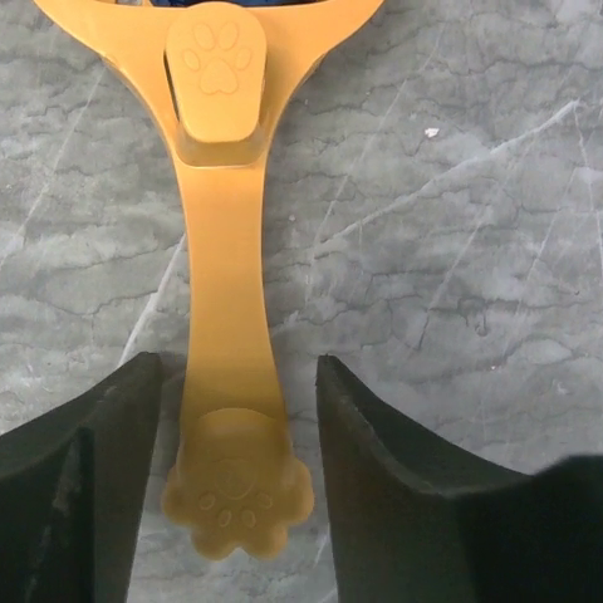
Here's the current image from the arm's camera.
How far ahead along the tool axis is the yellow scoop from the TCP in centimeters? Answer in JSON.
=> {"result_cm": 2.6}
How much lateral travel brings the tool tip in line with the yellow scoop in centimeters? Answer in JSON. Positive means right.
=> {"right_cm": -0.3}
